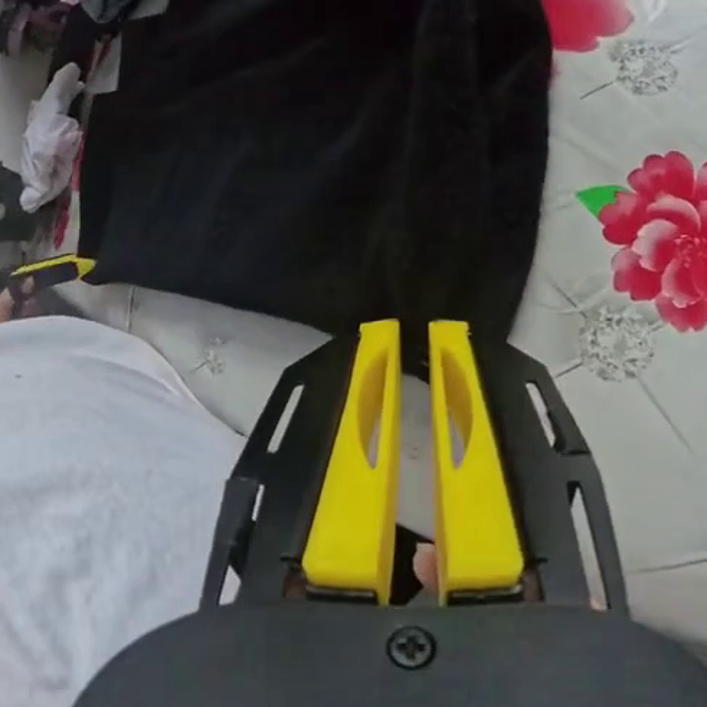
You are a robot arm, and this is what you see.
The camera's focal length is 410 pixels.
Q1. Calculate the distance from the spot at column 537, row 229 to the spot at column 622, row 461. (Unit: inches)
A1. About 5.2 in apart.

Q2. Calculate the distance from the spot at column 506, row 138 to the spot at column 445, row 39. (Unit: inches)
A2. About 3.0 in apart.

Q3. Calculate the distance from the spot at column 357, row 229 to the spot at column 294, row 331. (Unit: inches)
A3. About 3.9 in apart.

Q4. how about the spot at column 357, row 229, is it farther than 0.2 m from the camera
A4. Yes.

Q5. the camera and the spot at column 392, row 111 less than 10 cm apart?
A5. No.

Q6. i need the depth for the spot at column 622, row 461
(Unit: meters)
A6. I'd estimate 0.176 m.

